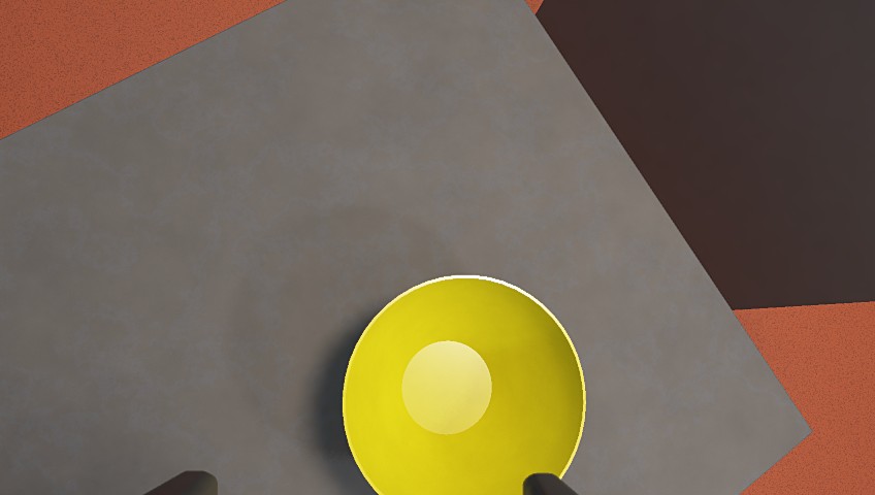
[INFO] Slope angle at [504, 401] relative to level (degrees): 55
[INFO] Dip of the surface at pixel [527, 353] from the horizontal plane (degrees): 60
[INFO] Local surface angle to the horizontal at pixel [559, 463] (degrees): 74
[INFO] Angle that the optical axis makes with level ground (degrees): 78
